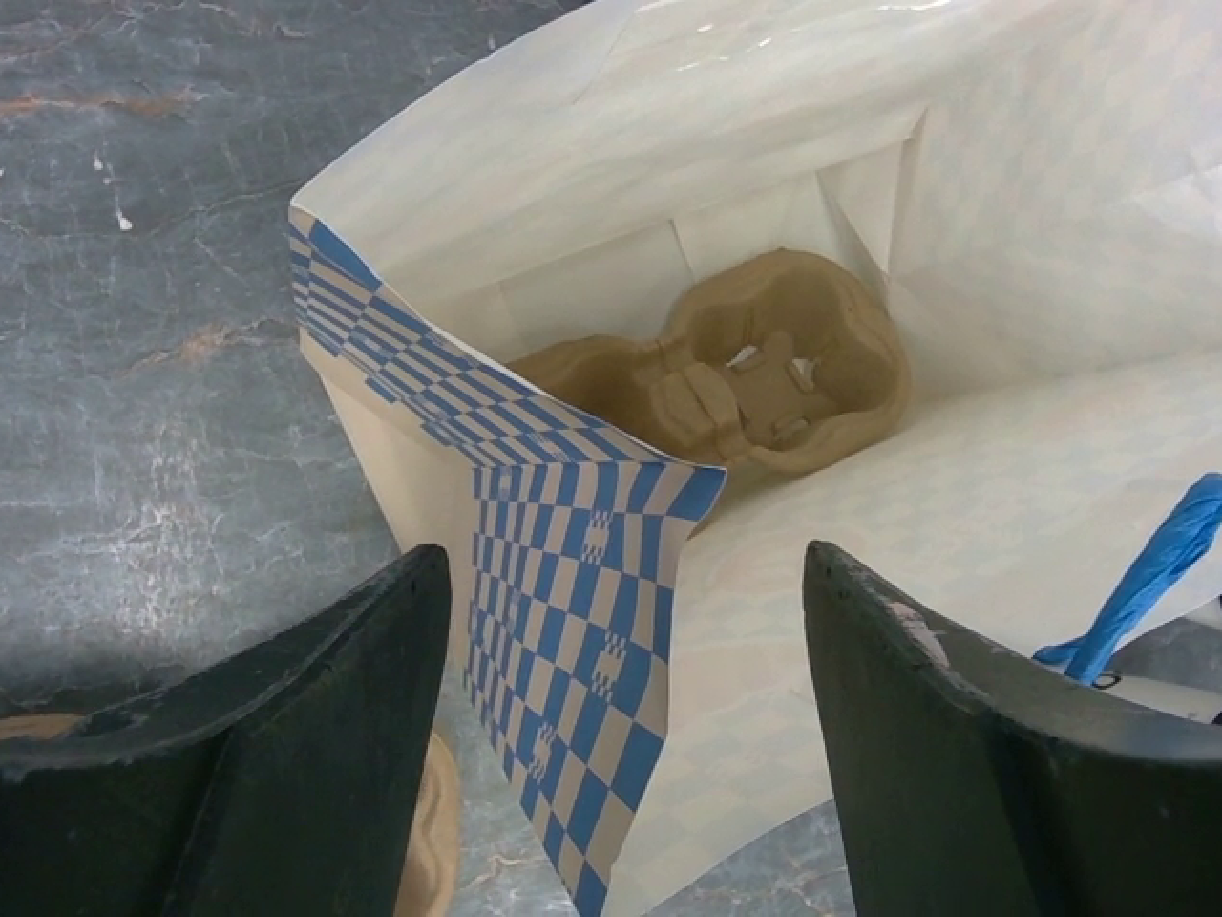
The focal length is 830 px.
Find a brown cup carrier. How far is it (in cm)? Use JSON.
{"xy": [770, 383], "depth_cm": 39.8}
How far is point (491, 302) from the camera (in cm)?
38.1
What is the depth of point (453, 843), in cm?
32.5
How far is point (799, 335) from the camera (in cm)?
39.6
